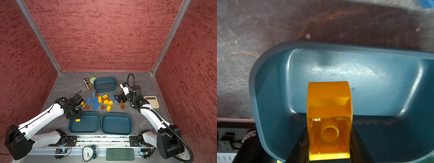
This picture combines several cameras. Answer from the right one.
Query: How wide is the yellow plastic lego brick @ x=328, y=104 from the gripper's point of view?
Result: 0.032 meters.
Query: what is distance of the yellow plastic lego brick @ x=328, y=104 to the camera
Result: 0.080 meters.
